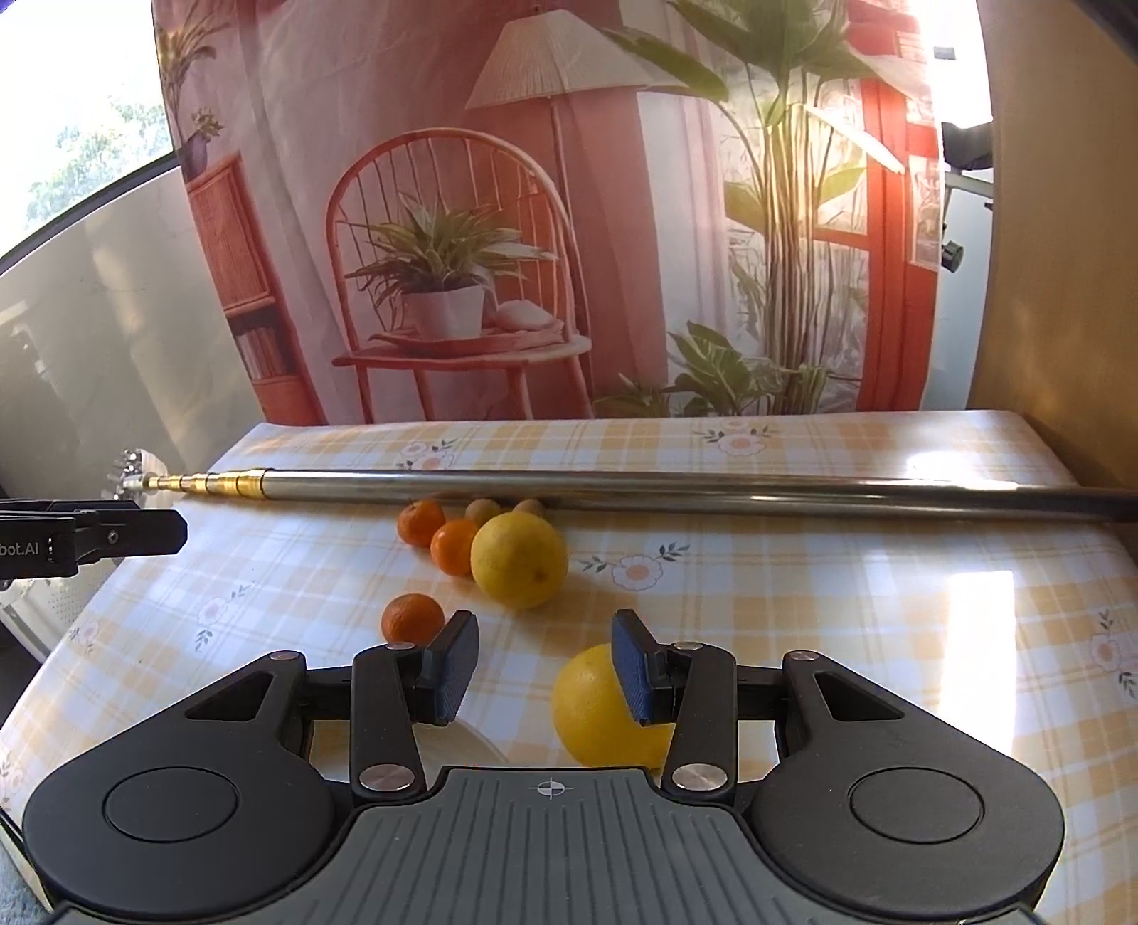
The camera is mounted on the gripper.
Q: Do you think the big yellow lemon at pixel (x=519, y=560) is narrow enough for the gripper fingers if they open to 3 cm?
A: No.
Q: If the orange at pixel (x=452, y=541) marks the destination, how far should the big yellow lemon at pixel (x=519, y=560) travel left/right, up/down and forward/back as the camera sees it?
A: Left 4.4 cm, then up 0.6 cm, then forward 4.5 cm.
